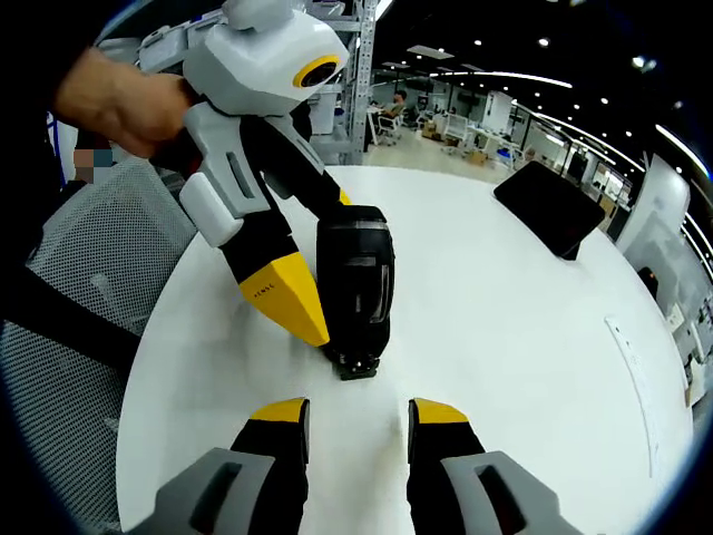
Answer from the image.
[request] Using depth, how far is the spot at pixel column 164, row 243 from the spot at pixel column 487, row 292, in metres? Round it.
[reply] ~0.39 metres
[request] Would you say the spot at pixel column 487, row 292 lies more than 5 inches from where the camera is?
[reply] yes
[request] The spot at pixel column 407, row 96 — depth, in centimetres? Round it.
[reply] ~409 centimetres
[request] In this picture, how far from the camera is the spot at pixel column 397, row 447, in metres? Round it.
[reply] ~0.12 metres
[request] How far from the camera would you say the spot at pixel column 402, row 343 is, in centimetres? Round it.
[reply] ~18 centimetres
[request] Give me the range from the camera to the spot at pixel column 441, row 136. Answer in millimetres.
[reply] ~3693 millimetres
